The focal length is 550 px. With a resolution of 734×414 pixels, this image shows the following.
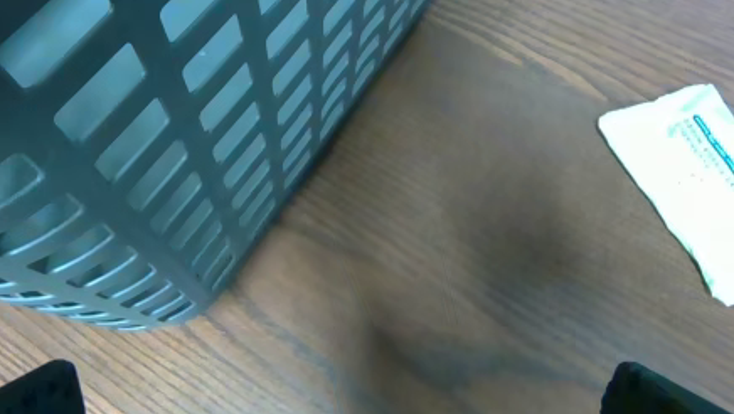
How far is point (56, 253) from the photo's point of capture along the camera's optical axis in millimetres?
165

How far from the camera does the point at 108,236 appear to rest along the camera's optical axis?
0.17m

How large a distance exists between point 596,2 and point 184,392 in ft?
1.29

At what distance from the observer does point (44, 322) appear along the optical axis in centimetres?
30.9

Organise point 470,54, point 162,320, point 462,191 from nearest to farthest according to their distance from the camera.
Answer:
1. point 162,320
2. point 462,191
3. point 470,54

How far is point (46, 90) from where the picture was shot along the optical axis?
0.363 ft

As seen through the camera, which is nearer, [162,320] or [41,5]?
[41,5]

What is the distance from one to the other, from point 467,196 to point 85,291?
0.23 metres

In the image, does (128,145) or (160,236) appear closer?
(128,145)

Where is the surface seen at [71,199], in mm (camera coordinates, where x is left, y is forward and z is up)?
(78, 140, 2)

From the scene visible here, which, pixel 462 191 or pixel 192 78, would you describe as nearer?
pixel 192 78

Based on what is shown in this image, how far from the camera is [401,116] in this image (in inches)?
14.61

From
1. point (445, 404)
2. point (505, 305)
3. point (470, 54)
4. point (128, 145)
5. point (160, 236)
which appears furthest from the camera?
point (470, 54)

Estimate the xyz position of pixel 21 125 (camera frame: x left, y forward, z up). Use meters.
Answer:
(0.073, 0.110, 0.017)

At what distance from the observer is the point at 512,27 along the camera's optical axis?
406mm

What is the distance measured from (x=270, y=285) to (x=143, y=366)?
0.08 m

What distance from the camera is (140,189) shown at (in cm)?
16.4

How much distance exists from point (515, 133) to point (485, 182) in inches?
1.70

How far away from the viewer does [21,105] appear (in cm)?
10.8

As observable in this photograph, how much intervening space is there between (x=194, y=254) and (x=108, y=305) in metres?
0.04

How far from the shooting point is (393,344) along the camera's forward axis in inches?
12.10

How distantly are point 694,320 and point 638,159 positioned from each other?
10.3 cm

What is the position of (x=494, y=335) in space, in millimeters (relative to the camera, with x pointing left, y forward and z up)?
(-70, 311, -72)
